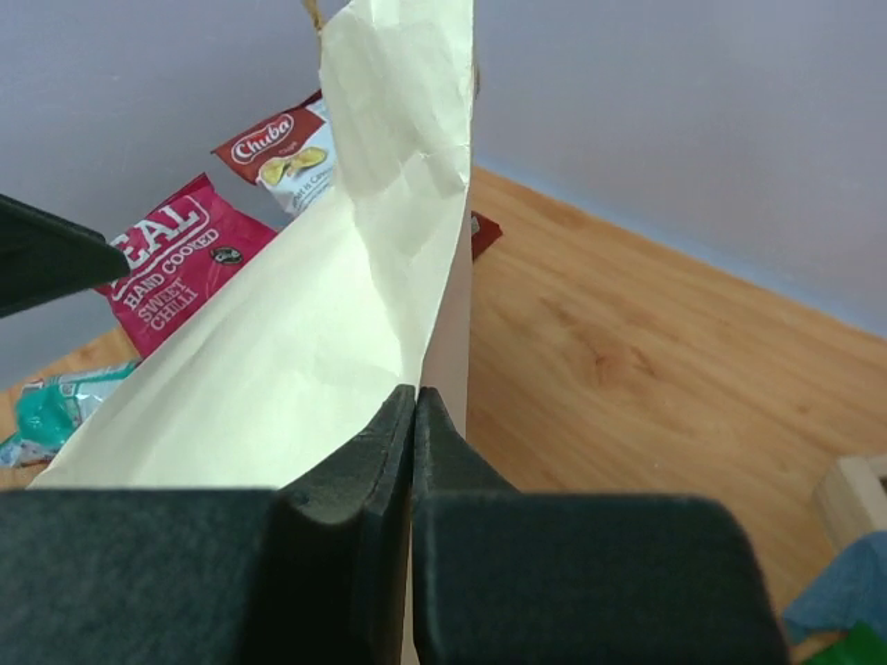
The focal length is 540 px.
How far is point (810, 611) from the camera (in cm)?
28.3
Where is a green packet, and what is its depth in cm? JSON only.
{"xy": [53, 405], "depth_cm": 45.0}
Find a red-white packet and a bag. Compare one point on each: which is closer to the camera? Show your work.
Red-white packet: at (191, 243), depth ~ 52.3 cm
Bag: at (291, 359), depth ~ 23.3 cm
Compare the depths: 23.3 < 52.3
Answer: bag
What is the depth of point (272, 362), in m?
0.237
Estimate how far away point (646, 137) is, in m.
0.493
